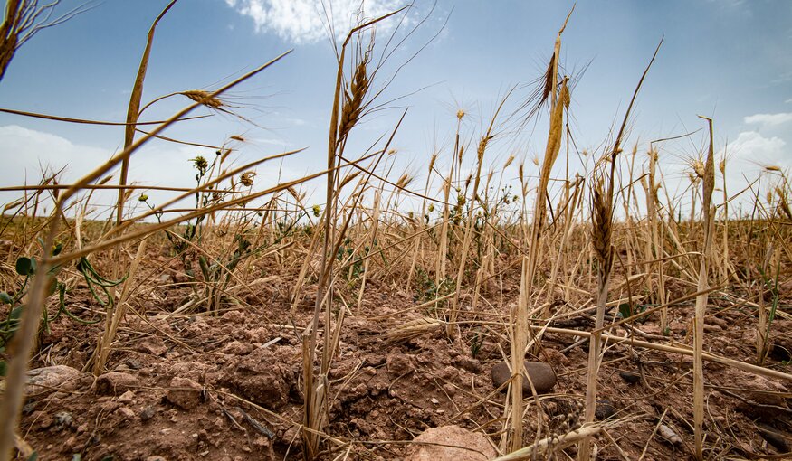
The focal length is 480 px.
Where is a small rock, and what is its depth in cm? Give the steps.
Position in the image: (534, 373)
Opposite edges: (491, 373), (555, 379)
Span in the image = sqrt((555 - 491)^2 + (379 - 373)^2) = 64 px
Physical span ≈ 5.0 cm
Depth = focal length * physical span / span in the image = 480 * 5.0 / 64 = 37.5 cm
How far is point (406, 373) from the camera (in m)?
0.385
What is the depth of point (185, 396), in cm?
31.8
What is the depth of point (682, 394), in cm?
40.6
